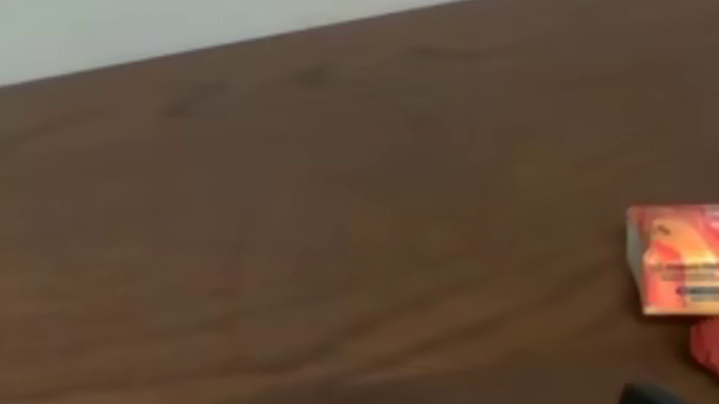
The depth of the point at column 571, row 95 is 49 centimetres.
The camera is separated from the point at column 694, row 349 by 33 centimetres.
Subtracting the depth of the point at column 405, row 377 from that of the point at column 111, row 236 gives 8 centimetres.
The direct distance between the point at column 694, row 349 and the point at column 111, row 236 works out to 26 centimetres.
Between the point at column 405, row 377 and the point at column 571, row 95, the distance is 23 centimetres.
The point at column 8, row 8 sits 54 centimetres from the camera.
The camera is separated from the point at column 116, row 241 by 41 centimetres.
